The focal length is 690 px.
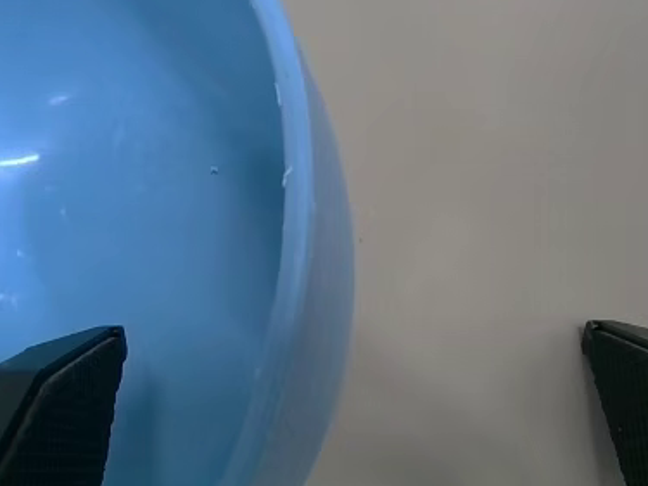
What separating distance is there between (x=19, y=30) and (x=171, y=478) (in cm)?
9.0

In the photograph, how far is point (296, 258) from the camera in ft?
0.237

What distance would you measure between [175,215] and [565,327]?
7.3 cm

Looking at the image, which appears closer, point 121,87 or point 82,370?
point 82,370

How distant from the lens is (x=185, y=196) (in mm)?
131

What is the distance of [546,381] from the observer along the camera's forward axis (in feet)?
0.337

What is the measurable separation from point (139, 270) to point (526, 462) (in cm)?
7.8

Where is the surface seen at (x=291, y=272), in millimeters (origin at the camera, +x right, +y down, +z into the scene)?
(-4, 3, 73)

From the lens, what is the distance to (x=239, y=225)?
0.125 metres

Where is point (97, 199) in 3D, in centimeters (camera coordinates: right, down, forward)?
(-4.6, -0.9, 13.9)

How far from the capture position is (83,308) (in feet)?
0.444

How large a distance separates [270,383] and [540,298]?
0.167 feet

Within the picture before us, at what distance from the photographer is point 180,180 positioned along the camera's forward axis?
0.434 ft

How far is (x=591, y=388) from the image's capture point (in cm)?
10.1

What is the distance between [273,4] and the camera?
0.305 feet

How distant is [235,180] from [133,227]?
0.024 metres

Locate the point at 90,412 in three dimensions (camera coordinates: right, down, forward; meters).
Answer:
(-0.030, 0.022, 0.084)

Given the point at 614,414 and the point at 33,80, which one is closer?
the point at 614,414

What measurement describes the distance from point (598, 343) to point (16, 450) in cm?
7.5

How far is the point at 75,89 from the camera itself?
138mm

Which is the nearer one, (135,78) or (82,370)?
(82,370)
